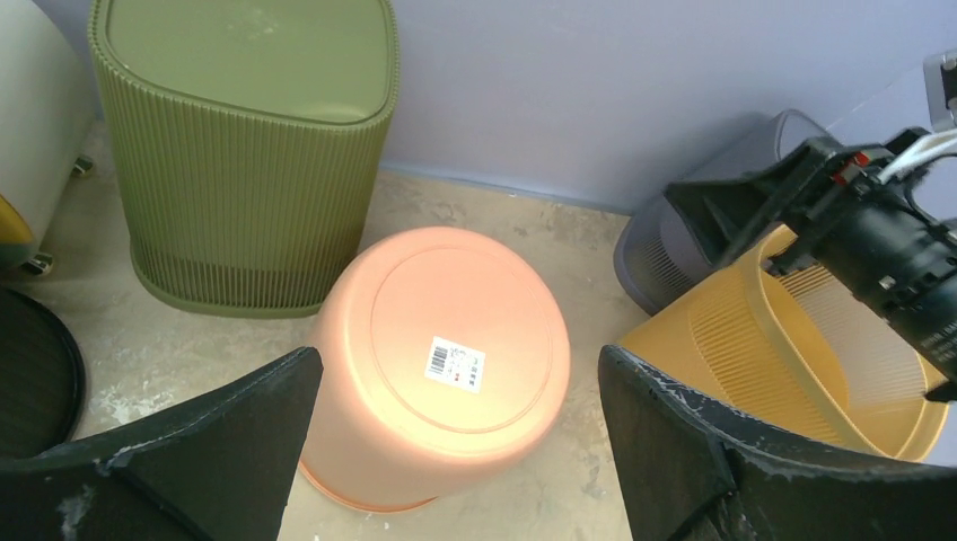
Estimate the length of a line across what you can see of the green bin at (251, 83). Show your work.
Physical size ~ 19.5 cm
Edges: (114, 158), (378, 158)
Apparent size = 378 - 114 = 264 px
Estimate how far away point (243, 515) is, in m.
0.10
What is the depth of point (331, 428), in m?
0.36
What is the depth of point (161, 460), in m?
0.07
